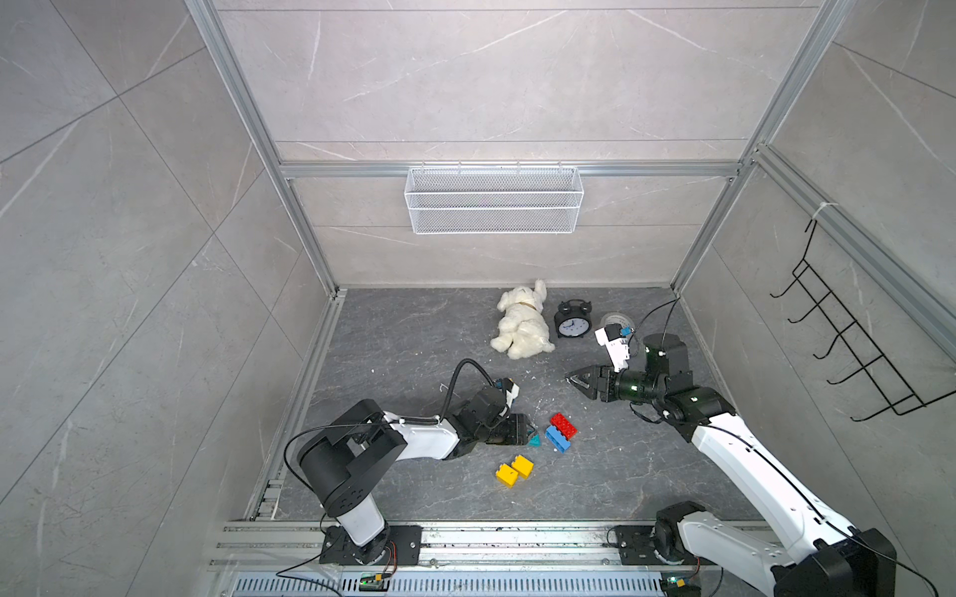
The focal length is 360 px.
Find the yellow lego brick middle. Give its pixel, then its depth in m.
(524, 467), 0.831 m
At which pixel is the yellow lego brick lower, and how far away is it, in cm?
(508, 475), 81.8 cm
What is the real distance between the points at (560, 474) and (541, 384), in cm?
23.8
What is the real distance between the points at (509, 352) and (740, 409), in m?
0.653
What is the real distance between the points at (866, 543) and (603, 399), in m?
0.350
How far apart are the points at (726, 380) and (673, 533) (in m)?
0.576
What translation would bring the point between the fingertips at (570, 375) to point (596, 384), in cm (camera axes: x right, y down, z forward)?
2.8, 0.3, -8.8
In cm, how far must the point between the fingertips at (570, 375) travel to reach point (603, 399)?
10.9
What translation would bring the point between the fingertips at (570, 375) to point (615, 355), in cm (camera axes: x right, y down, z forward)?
6.9, -5.0, -6.9
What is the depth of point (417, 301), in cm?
119.8
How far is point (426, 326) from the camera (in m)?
1.126
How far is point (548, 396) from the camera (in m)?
0.974
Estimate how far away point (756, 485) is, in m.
0.462
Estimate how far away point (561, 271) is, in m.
1.226
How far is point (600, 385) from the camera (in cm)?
68.7
